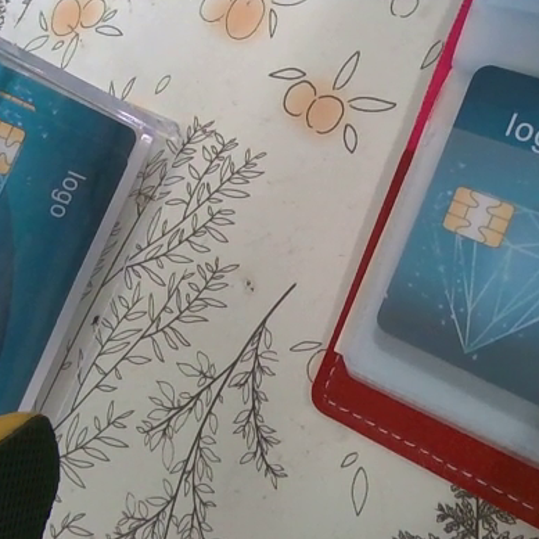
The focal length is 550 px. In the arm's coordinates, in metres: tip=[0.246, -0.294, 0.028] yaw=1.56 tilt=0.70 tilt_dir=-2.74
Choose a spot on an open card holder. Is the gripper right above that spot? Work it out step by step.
Open card holder: at (423, 435)
Spot straight below the gripper: (351, 419)
Error right in the image: about 0.015 m
Error up in the image: about -0.003 m
Image right, in the arm's axes = (cos(yaw), sin(yaw)) = (cos(1.56), sin(1.56)) = (0.011, 1.000)
Image up, in the arm's axes = (-sin(yaw), cos(yaw)) = (-1.000, 0.011)
Move = error right * image right + error up * image up = 0.015 * (0.011, 1.000) + (-0.003) * (-1.000, 0.011) = (0.003, 0.015) m
Target = tip + move = (0.246, -0.294) + (0.003, 0.015) = (0.249, -0.279) m
Length of the move = sqrt(0.003^2 + 0.015^2) = 0.015 m
Lined up (within 0.02 m)? 0.015 < 0.02, so yes
